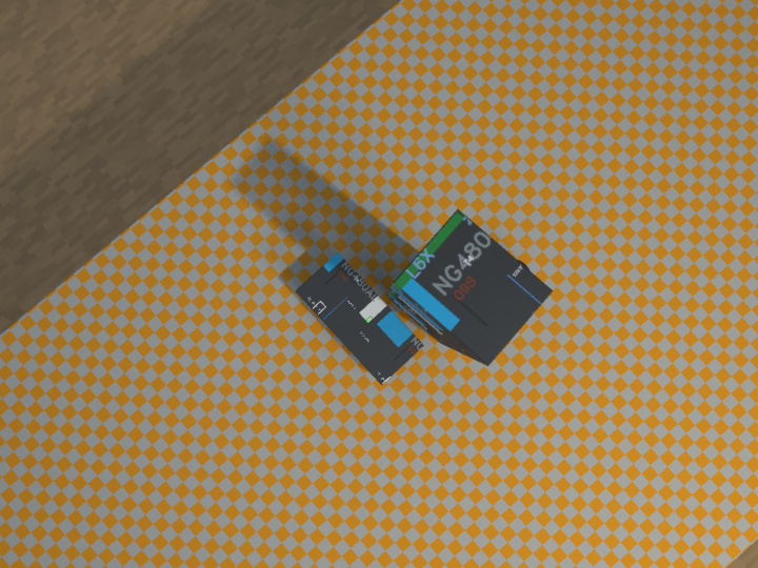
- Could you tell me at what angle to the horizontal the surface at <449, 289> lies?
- Approx. 0 deg
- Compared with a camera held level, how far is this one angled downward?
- Approx. 87 deg
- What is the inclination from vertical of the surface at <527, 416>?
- Approx. 90 deg
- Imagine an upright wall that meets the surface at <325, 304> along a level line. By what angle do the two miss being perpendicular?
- Approx. 0 deg
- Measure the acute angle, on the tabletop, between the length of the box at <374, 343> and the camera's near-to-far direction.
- Approx. 43 deg
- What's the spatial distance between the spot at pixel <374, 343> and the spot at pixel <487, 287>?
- Approx. 23.1 centimetres
